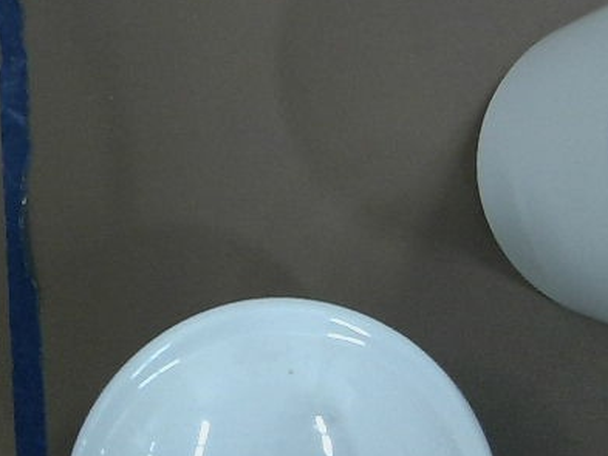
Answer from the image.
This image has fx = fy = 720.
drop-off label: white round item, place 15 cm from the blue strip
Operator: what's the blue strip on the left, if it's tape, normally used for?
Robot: marking or sticking things down
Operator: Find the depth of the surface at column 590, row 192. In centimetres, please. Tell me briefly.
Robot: I'd estimate 16.6 cm.
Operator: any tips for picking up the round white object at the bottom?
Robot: grip it gently but firmly, since its smooth surface could be slippery.
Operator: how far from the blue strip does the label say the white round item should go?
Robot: the label says it should go 15 cm from the blue strip.
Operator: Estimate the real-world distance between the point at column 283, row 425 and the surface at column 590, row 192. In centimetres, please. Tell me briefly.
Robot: I get 9.4 cm.
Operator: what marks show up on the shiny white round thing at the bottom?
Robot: bright streaks of reflected light
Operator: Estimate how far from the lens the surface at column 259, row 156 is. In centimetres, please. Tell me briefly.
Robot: Somewhere near 23.0 cm.
